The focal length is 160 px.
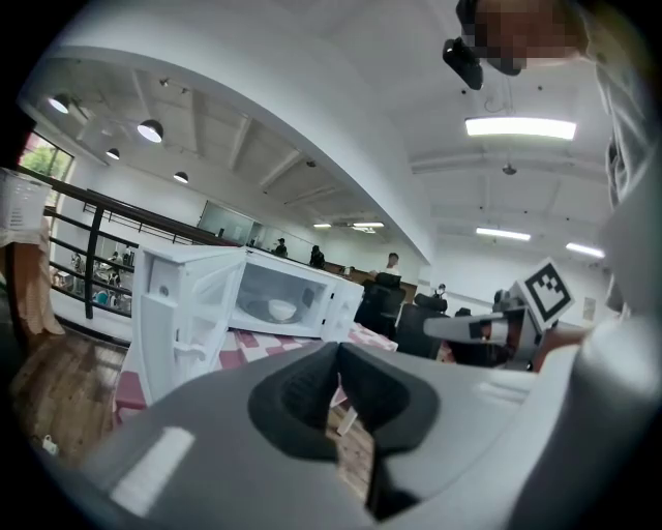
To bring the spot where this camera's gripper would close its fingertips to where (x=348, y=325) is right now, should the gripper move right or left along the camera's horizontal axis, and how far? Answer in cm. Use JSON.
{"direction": "right", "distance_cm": 4.7}

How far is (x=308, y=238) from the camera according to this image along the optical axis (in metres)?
6.439

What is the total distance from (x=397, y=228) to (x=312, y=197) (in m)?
3.224

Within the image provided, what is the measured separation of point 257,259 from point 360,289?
0.381m

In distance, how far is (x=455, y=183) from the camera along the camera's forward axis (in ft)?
8.578

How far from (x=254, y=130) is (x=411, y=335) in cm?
459.8

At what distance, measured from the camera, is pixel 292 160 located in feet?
10.969

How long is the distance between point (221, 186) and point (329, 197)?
356.7 centimetres

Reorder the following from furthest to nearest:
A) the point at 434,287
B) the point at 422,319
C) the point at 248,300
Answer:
the point at 434,287 → the point at 422,319 → the point at 248,300

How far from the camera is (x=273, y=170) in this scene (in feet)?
13.223

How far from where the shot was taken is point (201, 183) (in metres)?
3.671

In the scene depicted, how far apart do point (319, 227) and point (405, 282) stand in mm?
4116

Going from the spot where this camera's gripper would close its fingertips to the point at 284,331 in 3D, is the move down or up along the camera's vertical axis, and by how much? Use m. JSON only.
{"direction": "down", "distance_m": 0.174}

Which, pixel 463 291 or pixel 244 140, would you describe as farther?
pixel 463 291

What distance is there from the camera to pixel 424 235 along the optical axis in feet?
11.918

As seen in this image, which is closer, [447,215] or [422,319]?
[422,319]

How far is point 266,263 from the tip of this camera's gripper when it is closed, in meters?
0.390

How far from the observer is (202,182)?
12.075 ft

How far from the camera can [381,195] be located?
2.185 metres

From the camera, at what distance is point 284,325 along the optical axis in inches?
19.58

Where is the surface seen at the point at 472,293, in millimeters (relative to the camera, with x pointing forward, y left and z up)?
(3646, -4060, -842)

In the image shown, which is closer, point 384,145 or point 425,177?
point 384,145

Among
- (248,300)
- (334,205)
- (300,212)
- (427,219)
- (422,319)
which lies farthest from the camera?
(300,212)

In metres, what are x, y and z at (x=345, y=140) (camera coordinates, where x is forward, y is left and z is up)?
(1.576, -0.148, 1.498)

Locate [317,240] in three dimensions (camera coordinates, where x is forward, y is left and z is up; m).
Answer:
(6.457, 0.697, 1.016)

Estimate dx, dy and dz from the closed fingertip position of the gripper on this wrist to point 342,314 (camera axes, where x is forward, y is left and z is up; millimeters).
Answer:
(447, -26, -129)

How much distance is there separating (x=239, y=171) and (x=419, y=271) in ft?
22.574
